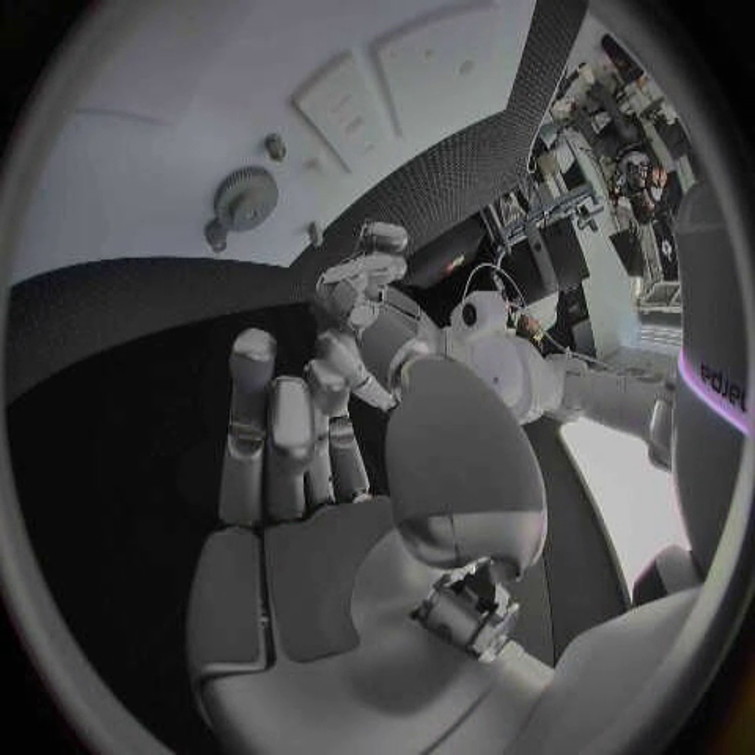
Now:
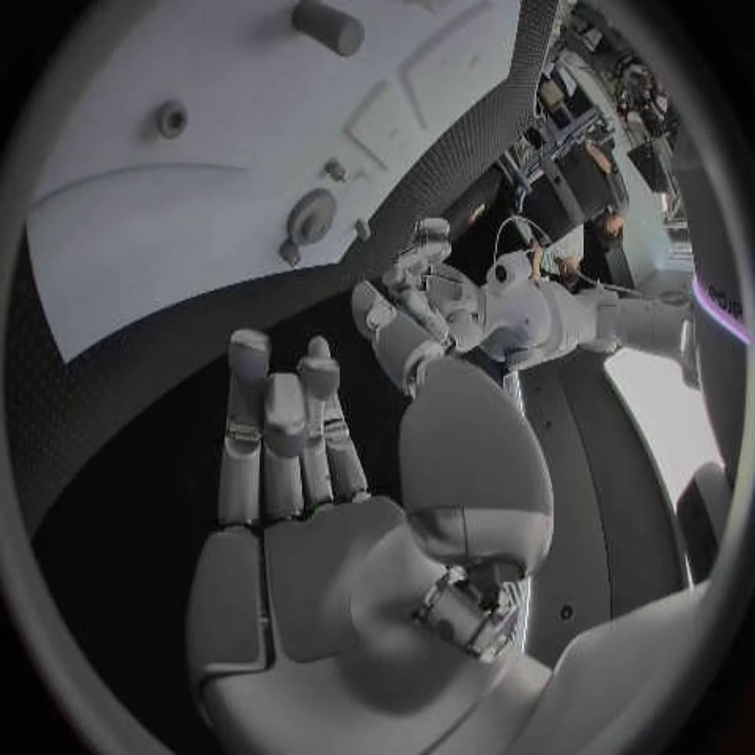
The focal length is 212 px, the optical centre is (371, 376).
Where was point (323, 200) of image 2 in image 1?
[260, 182]
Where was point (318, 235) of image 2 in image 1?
[249, 222]
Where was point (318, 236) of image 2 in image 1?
[249, 224]
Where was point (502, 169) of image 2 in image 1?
[485, 223]
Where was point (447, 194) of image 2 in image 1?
[424, 229]
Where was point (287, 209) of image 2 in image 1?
[214, 182]
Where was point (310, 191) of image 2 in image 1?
[245, 166]
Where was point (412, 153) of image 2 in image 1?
[383, 161]
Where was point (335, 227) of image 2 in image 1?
[277, 221]
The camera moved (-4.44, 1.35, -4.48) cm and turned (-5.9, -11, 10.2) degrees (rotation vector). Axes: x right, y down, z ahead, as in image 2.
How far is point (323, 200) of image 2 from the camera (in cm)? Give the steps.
In image 1: (260, 182)
Lens distortion: too large to triangulate
Depth ≈ 18.4 cm
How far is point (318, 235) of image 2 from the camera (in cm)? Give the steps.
In image 1: (249, 222)
Lens distortion: too large to triangulate
Depth ≈ 21.3 cm
